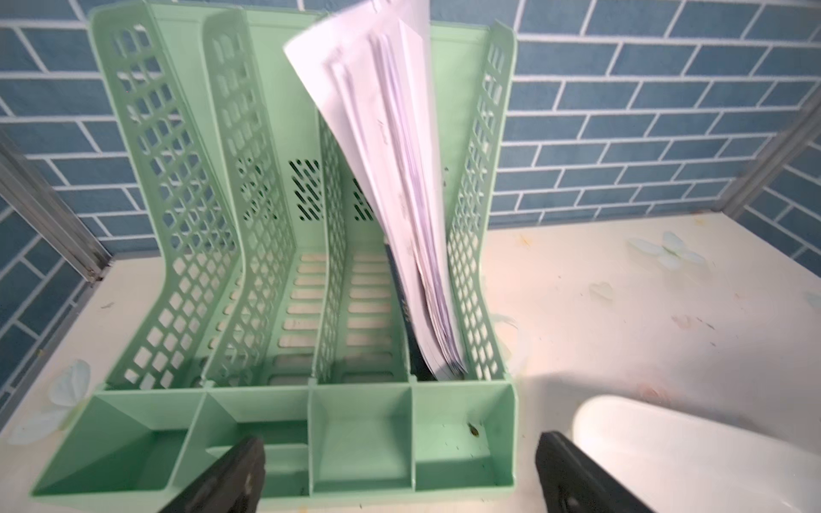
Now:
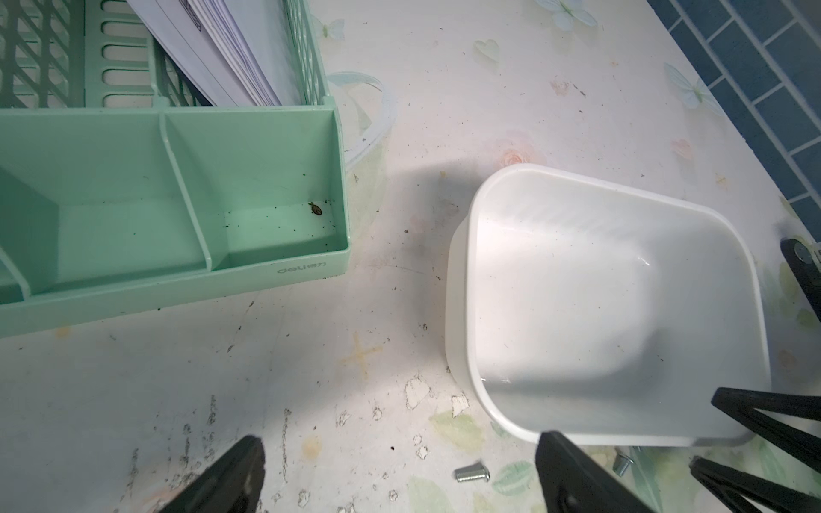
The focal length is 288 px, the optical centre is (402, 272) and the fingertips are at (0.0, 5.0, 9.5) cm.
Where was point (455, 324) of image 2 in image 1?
out of view
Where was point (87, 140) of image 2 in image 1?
[369, 396]
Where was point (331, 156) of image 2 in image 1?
[499, 405]
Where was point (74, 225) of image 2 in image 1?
[332, 436]
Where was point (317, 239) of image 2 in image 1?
[475, 459]
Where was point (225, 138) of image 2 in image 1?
[438, 395]
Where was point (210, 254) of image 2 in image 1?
[414, 477]
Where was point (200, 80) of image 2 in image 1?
[425, 354]
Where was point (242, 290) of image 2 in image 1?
[421, 501]
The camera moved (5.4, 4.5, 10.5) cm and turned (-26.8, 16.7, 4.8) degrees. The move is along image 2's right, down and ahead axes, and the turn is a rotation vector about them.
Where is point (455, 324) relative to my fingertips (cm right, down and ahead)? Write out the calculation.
Same point in image 1: out of view, so can't triangulate
Depth ≈ 19.7 cm
Right of the camera ≈ 3.6 cm
Down from the camera ≈ 3.4 cm
From the fingertips = (right, down, depth) - fingertips = (3.6, 3.4, 19.7) - (0.0, 5.0, 9.5) = (3.6, -1.6, 10.2) cm
Would the fingertips close on that exact spot? no
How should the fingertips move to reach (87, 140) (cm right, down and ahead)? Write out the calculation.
Same point in image 1: (369, 396)
Lens distortion: small
With the camera's turn undone = (369, 396) rotated by (26.8, -16.7, -4.8) degrees = (289, 263)
Disparity in x = 289 - 87 = 202 px
Pixels from centre = 289 - 402 = -113 px
Depth = (focal length · move right - pixels from centre · move ahead) / disparity = (288 · 5.4 - (-113) · 10.5) / 202 = (1555.2 - (-1186.5)) / 202 = 2741.7 / 202 = 13.6 cm
Right of the camera ≈ -14.9 cm
Down from the camera ≈ -5.9 cm
From the fingertips = (right, down, depth) - fingertips = (-14.9, -5.9, 13.6) - (0.0, 5.0, 9.5) = (-14.9, -10.9, 4.1) cm
Would the fingertips close on that exact spot? no
